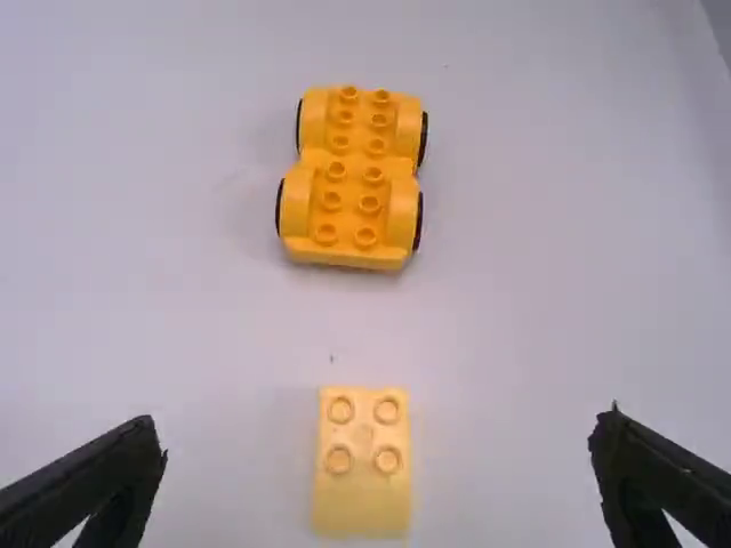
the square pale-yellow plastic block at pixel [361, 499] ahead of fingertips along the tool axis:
2.4 cm
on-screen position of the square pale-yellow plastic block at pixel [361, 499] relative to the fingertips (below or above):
below
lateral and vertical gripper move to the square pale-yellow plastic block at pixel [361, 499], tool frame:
0.5 cm left, then 5.1 cm down
